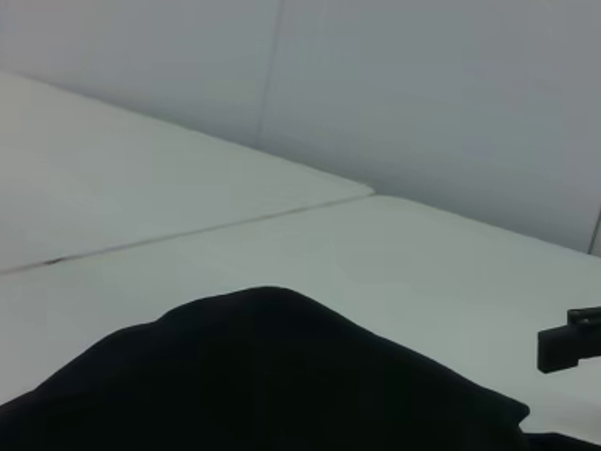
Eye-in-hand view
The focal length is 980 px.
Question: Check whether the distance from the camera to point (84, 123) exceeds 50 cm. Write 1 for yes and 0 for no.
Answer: 1

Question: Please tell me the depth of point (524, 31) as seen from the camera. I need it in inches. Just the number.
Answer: 34.0

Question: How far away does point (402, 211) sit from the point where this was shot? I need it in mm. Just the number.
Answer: 878

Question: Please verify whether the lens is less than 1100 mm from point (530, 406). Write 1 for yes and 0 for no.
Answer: 1

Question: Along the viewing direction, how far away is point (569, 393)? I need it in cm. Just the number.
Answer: 54.0

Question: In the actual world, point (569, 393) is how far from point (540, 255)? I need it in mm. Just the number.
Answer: 295

